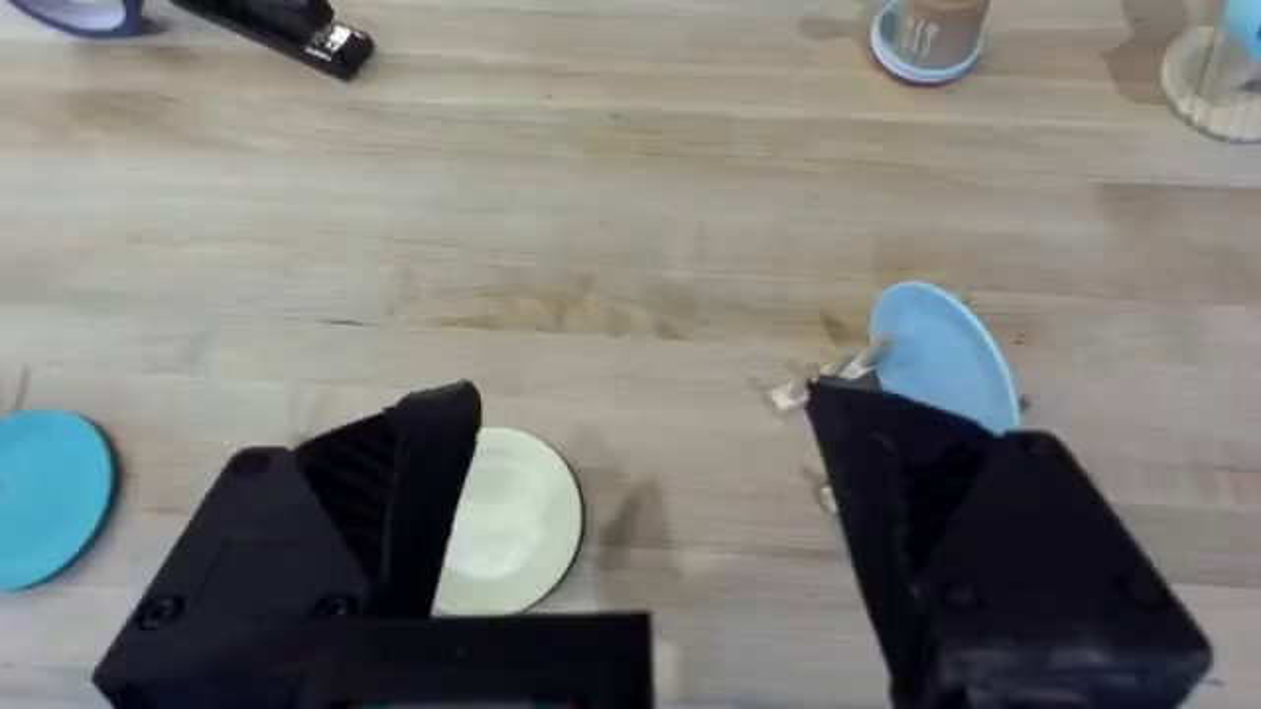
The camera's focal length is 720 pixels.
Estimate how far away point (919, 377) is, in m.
0.418
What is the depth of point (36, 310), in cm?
50.8
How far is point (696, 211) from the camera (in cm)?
51.8
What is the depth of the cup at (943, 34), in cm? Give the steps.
Physical span ~ 5.7 cm
Endpoints: (895, 34), (980, 34)
Apparent span = 980 - 895 = 85 px
Depth = focal length * physical span / apparent span = 720 * 5.7 / 85 = 48.3 cm
